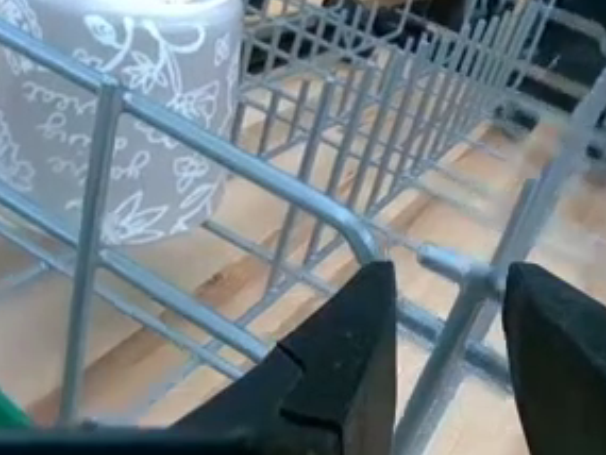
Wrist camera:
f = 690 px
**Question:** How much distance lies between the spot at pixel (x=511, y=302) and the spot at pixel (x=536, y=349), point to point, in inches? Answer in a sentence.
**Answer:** The vector from the spot at pixel (x=511, y=302) to the spot at pixel (x=536, y=349) has a length of 0.4 inches.

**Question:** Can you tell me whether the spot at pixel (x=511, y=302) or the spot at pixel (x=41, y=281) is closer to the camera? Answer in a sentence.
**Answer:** Of the two, the spot at pixel (x=511, y=302) and the spot at pixel (x=41, y=281), the one nearest the camera is the spot at pixel (x=511, y=302).

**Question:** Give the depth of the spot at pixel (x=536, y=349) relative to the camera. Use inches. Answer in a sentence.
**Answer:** The spot at pixel (x=536, y=349) lies at roughly 3.4 inches from the camera.

